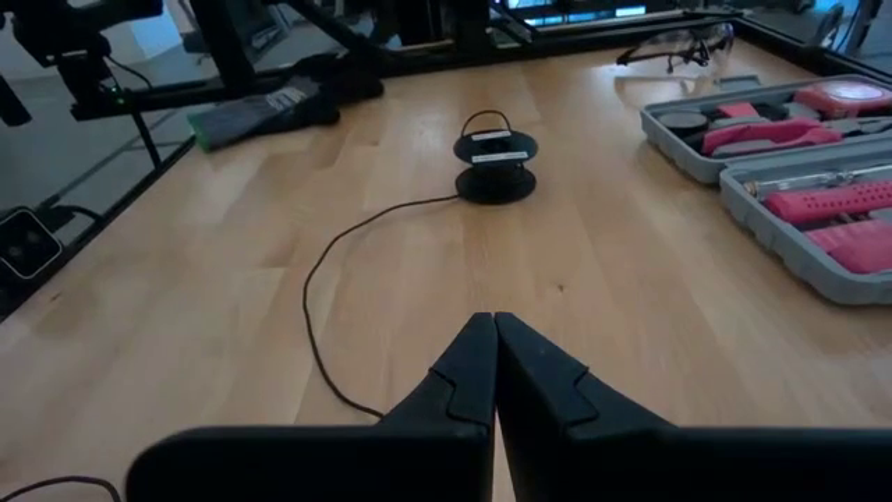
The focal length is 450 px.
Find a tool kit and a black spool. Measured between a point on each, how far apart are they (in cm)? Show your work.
Tool kit: pixel (800, 186), depth: about 29.8 cm
Black spool: pixel (496, 181), depth: about 35.8 cm
Difference across the image: about 19.7 cm
Depth difference = 35.8 - 29.8 = 6.0 cm
Distance = sqrt(difference across the image^2 + depth difference^2) = sqrt(19.7^2 + 6.0^2) = 20.6 cm
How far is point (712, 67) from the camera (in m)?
0.541
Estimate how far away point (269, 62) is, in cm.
70.0
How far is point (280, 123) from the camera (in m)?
0.544
